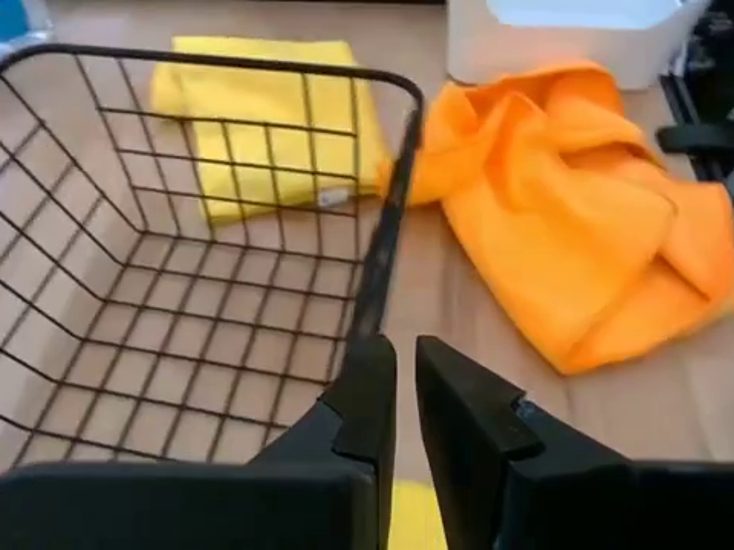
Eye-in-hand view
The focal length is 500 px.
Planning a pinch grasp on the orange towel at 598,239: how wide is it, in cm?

21.4 centimeters

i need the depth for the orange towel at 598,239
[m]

0.305 meters

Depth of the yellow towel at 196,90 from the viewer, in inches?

15.7 inches

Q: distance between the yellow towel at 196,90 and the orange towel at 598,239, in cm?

32.1 centimeters

